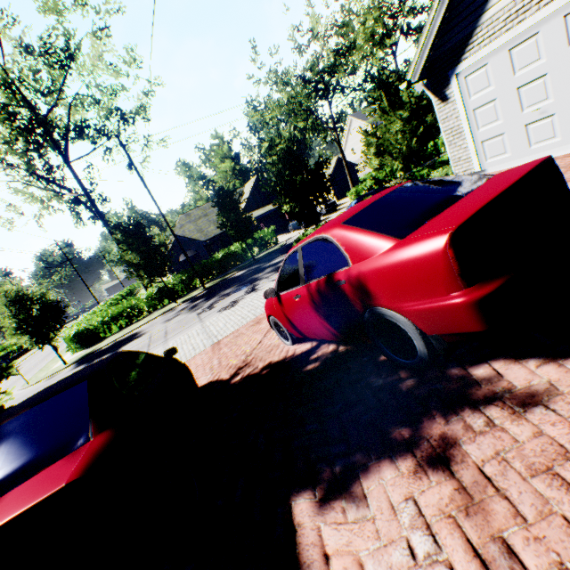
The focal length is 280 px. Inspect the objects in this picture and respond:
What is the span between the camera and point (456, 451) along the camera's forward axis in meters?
1.75

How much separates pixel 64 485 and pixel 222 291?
56.1 feet

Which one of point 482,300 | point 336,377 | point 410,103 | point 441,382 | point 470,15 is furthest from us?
point 410,103

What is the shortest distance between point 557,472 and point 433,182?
100 inches

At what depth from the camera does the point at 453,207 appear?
2.24 m

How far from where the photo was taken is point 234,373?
18.7 ft

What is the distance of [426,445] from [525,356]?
1004 mm

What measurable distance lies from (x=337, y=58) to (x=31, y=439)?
31.8 meters

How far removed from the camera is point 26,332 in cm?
1819

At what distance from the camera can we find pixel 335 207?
3089 centimetres

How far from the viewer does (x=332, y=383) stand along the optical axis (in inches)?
126

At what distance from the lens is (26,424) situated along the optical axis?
7.36 ft

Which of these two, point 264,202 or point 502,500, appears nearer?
point 502,500

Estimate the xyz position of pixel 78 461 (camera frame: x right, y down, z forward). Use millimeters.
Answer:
(-1278, 1096, 1767)

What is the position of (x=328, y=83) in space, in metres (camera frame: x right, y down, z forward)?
(4.10, -19.14, 27.05)

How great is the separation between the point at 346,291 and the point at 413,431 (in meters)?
1.32

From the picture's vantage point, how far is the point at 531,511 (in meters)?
1.32

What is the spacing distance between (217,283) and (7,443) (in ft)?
67.1

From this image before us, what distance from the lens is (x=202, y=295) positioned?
2070 centimetres

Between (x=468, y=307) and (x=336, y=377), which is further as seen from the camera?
(x=336, y=377)

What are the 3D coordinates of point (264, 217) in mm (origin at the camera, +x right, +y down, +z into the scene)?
(-2641, -8862, 37562)

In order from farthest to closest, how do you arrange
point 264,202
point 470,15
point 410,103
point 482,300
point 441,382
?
point 264,202, point 410,103, point 470,15, point 441,382, point 482,300

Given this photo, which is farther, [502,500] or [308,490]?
[308,490]
